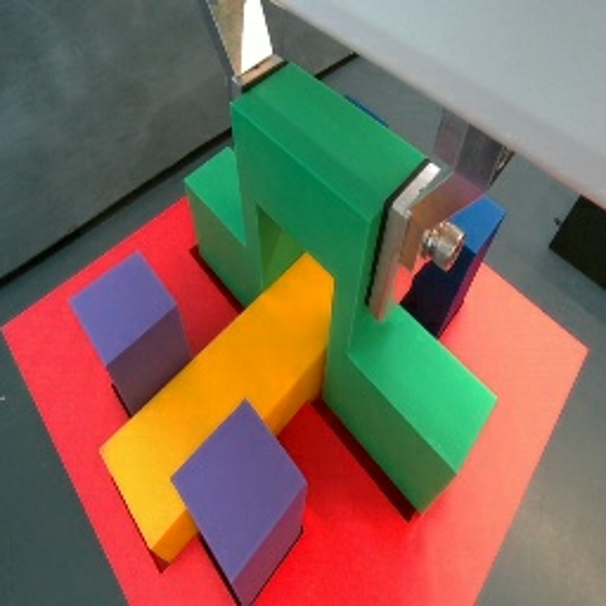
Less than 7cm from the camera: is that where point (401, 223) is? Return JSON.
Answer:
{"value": false}
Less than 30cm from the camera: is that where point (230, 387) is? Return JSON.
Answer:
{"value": true}
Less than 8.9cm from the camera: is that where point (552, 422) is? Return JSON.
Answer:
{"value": false}
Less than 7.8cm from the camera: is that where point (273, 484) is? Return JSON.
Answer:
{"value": false}
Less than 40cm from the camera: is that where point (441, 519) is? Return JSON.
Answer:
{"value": true}
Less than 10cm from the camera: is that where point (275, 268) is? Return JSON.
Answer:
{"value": false}
